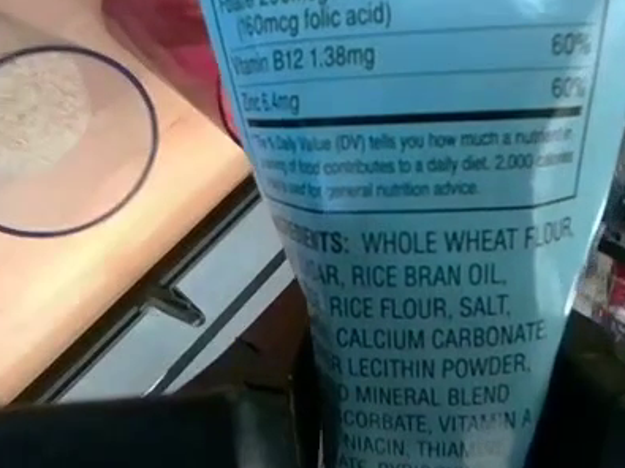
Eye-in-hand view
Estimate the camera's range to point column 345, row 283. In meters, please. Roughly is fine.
0.07 m

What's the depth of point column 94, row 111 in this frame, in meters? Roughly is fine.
0.27 m

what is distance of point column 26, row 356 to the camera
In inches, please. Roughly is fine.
18 in

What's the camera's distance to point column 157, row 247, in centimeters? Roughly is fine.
48 cm

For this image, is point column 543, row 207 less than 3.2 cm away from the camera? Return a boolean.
false

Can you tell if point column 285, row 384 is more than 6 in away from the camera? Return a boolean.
false

